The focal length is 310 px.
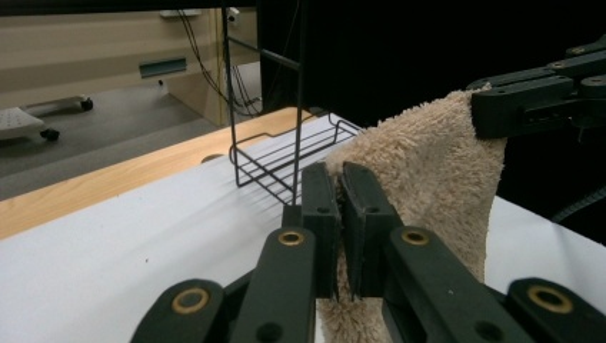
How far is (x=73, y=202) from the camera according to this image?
0.384m

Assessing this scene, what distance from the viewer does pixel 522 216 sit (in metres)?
0.418

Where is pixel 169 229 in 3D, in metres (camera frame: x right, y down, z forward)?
(-0.148, 0.064, 0.341)

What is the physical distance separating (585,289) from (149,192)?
1.662 ft

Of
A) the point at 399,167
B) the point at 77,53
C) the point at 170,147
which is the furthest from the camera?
the point at 77,53

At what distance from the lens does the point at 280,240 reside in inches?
2.68

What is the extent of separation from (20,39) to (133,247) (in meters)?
1.146

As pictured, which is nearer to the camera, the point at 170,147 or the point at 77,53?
the point at 170,147

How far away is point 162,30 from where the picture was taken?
1.310 meters

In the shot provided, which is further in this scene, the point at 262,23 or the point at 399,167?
the point at 262,23

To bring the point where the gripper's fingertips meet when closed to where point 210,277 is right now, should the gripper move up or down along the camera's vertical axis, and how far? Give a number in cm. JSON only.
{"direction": "down", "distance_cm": 9.5}

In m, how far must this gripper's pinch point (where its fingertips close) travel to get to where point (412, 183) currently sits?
0.049

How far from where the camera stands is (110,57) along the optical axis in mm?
1222

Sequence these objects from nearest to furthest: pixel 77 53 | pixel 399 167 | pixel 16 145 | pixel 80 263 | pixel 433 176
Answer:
pixel 399 167, pixel 433 176, pixel 80 263, pixel 77 53, pixel 16 145

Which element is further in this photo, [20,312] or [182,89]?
[182,89]

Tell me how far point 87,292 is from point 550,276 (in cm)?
46.9

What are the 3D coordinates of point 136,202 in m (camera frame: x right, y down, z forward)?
(-0.199, 0.036, 0.368)

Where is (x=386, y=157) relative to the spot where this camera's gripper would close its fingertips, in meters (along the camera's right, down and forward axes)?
(0.024, -0.013, 0.011)

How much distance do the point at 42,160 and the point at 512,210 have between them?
1.723 meters

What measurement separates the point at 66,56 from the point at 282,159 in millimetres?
1122

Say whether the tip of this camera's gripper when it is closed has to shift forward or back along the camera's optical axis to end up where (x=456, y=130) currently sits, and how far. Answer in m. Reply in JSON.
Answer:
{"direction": "forward", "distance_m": 0.038}

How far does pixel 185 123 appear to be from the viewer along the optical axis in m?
1.743

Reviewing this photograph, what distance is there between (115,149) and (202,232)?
1395mm

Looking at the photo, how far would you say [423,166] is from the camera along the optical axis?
0.485 feet

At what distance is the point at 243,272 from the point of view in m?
0.307

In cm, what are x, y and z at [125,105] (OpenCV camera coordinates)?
(-106.7, -39.9, 184.3)

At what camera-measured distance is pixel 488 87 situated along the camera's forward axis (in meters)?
0.152
